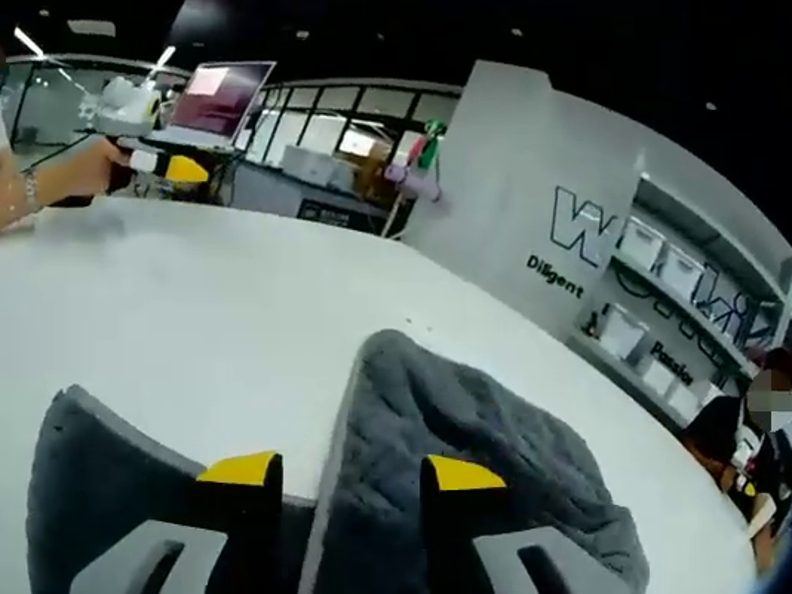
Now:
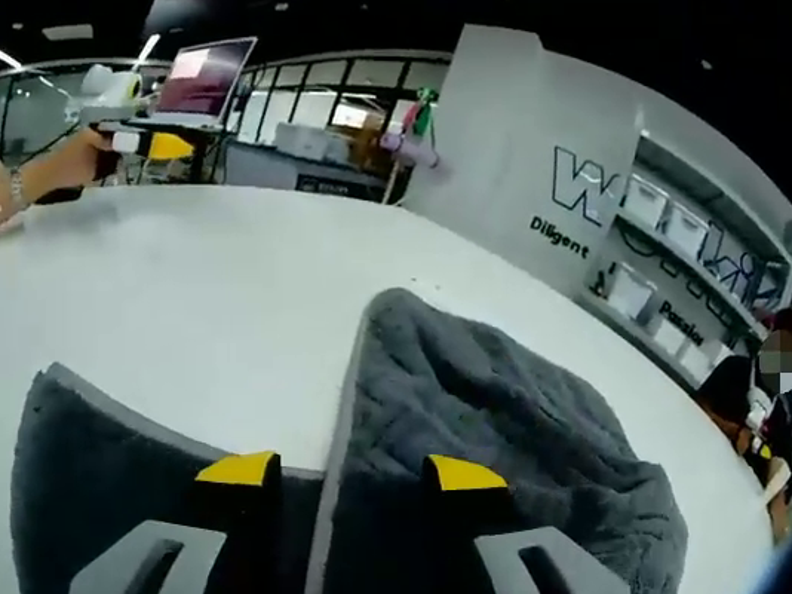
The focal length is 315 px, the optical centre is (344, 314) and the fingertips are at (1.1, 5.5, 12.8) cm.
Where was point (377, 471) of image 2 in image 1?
[364, 505]
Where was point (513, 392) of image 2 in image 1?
[494, 438]
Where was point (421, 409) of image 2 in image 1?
[406, 450]
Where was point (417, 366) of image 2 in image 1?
[405, 408]
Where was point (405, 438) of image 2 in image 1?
[390, 475]
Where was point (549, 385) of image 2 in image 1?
[529, 429]
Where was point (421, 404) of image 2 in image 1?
[406, 446]
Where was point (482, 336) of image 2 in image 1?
[470, 380]
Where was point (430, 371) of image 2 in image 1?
[418, 414]
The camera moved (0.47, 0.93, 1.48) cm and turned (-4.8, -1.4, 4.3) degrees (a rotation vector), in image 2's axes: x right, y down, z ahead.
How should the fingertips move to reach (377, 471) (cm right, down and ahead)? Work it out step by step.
Match in image 1: (364, 505)
Lens distortion: too large to triangulate
Depth ≈ 12.9 cm
Right of the camera ≈ 1.5 cm
Down from the camera ≈ 7.1 cm
From the fingertips = (right, down, depth) - fingertips = (1.5, 7.1, 12.9) - (1.1, 5.5, 12.8) = (0.4, 1.6, 0.1) cm
If I closed now, would that point be between the fingertips? maybe
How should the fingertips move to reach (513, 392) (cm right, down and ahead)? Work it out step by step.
Match in image 1: (494, 438)
Lens distortion: too large to triangulate
Depth ≈ 19.1 cm
Right of the camera ≈ 11.8 cm
Down from the camera ≈ 5.4 cm
From the fingertips = (right, down, depth) - fingertips = (11.8, 5.4, 19.1) - (1.1, 5.5, 12.8) = (10.7, -0.1, 6.3) cm
If I closed now, would that point be between the fingertips? no
